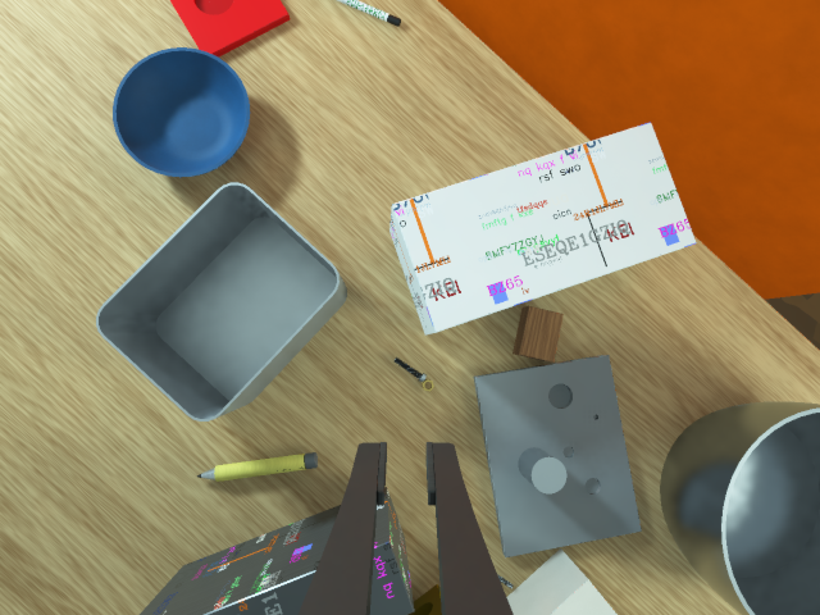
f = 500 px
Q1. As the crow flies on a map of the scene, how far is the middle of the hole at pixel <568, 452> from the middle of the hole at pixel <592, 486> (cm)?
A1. 4

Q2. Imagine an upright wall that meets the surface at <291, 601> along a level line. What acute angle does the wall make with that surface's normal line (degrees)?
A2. 0

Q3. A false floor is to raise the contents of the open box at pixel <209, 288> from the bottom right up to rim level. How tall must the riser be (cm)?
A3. 9

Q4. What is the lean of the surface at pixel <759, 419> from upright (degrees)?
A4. 1

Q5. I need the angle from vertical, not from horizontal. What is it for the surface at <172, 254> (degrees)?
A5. 0

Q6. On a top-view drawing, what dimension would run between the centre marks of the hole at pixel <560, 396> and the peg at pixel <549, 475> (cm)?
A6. 6

